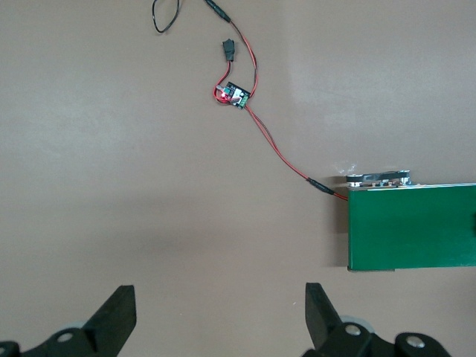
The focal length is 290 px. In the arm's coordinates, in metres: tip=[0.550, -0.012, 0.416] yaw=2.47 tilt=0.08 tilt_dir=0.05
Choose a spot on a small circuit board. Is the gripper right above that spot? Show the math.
Small circuit board: at (236, 94)
Spot straight below the gripper: (248, 182)
Gap right in the image ≈ -0.019 m
Gap up in the image ≈ 0.172 m
Image right, in the arm's axes = (cos(yaw), sin(yaw)) = (cos(2.47), sin(2.47)) = (-0.783, 0.622)
Image up, in the arm's axes = (-sin(yaw), cos(yaw)) = (-0.622, -0.783)
Move = gap right × image right + gap up × image up = -0.019 × (-0.783, 0.622) + 0.172 × (-0.622, -0.783) = (-0.092, -0.146) m
Goal = tip + move = (0.550, -0.012) + (-0.092, -0.146) = (0.458, -0.158) m
Length of the move = √((-0.092)² + (-0.146)²) = 0.173 m
Lined up (within 0.02 m)? 0.173 ≥ 0.02, so no
